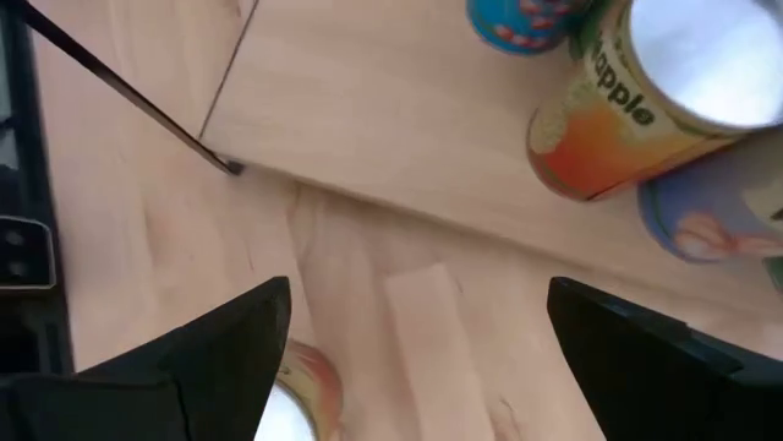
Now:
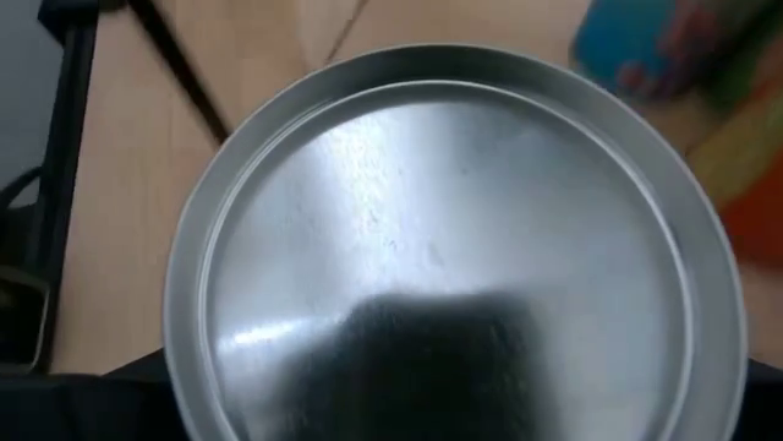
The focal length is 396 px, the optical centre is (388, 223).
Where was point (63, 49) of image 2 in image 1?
out of view
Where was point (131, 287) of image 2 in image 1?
[116, 219]
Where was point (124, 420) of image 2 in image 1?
on the gripper
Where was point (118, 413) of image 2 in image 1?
on the gripper
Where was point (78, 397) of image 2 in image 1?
on the gripper
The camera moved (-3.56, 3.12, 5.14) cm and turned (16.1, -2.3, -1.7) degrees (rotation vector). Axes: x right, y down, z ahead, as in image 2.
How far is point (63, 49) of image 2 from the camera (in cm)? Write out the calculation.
In image 1: out of view, so can't triangulate
Estimated depth ≈ 27.6 cm
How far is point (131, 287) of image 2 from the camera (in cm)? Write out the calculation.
In image 1: (116, 219)
Lens distortion: small
Corrected for the turn = (116, 219) rotated by (-16.1, 2.3, 1.7) degrees = (129, 323)
Parallax in y = 323 - 287 = 36 px
Pixels from centre = 323 - 223 = 100 px
Depth = (focal length * move down - pixels from centre * move ahead) / parallax = (396 * 3.12 - 100 * 5.14) / 36 = (1235.52 - 514) / 36 = 721.52 / 36 = 20.0 cm
